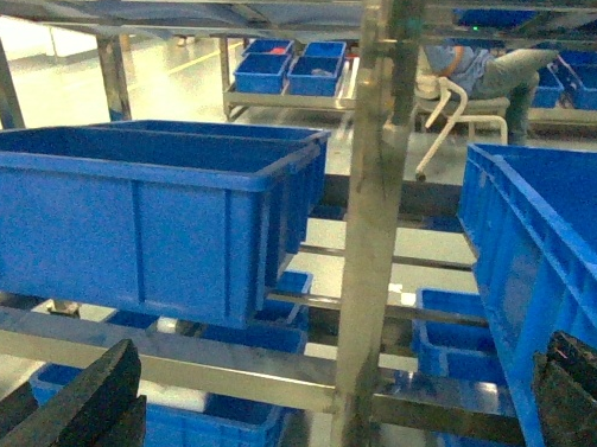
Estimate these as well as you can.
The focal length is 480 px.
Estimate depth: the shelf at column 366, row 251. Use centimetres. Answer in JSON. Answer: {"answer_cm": 37.4}
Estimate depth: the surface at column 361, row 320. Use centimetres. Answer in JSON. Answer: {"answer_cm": 40.3}
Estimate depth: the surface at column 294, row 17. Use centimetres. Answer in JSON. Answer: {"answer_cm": 74.0}
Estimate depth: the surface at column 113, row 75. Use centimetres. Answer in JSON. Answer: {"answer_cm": 112.8}
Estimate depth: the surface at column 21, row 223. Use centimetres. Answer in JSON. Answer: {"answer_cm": 53.6}
